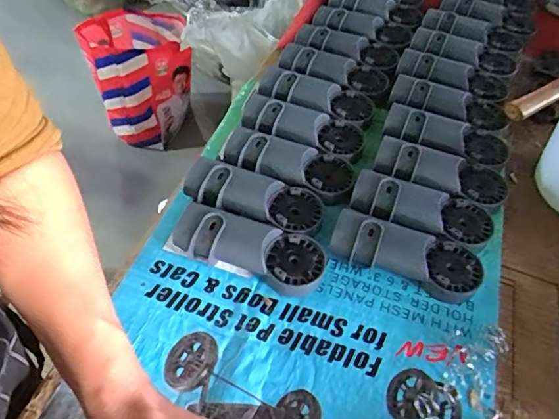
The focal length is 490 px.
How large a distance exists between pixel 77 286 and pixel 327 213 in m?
0.339

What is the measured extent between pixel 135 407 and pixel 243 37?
45.68 inches

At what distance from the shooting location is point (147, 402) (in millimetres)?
266

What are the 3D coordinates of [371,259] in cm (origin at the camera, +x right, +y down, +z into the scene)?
(10.1, 5.5, 53.7)

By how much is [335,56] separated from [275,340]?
0.451 meters

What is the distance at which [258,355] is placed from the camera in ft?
1.566

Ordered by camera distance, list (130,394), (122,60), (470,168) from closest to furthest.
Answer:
(130,394), (470,168), (122,60)

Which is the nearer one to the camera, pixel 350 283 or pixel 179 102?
pixel 350 283

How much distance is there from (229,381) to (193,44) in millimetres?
1038

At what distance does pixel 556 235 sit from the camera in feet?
1.930

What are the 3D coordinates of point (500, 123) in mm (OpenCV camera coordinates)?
(311, -121, 687)

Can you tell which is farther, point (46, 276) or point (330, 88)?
point (330, 88)

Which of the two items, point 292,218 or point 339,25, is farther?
point 339,25

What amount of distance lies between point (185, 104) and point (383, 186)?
1235 millimetres

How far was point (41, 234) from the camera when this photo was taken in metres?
0.291

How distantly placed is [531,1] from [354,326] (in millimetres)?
790

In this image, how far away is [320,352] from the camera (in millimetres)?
483

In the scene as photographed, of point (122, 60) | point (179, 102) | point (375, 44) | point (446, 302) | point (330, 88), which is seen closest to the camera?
point (446, 302)

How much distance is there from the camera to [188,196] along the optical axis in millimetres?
581

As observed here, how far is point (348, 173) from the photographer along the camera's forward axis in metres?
0.607

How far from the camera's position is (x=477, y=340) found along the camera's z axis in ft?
1.597

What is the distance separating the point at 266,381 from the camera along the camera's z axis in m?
0.462

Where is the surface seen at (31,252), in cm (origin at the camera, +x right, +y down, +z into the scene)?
(-14.6, 2.5, 28.8)
